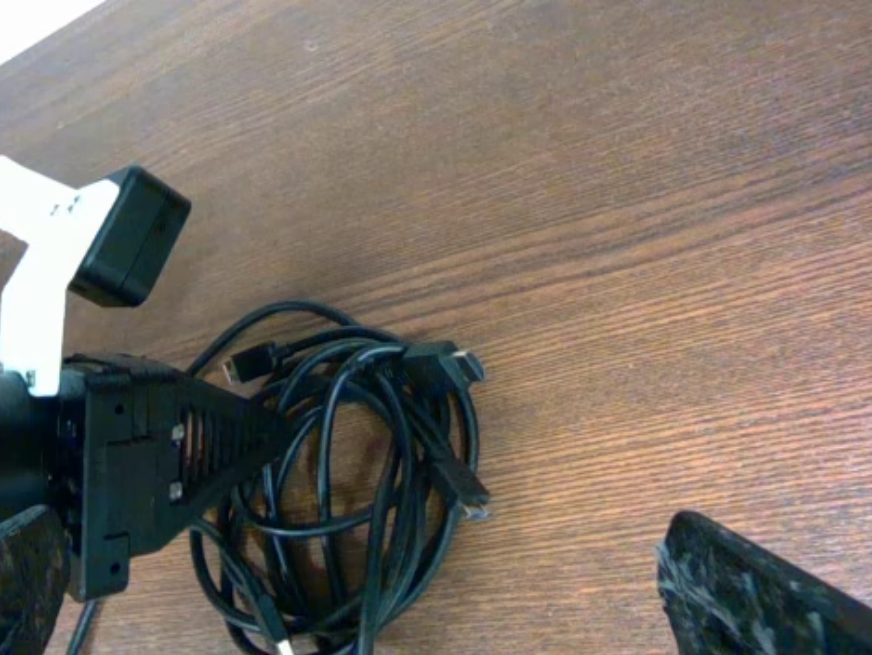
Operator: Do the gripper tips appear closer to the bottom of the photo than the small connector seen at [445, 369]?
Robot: Yes.
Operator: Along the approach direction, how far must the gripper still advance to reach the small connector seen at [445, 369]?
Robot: 13.8cm.
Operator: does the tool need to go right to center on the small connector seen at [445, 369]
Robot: Yes.
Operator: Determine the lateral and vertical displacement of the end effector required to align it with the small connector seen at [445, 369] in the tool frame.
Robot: Right by 3.1cm, then down by 4.0cm.
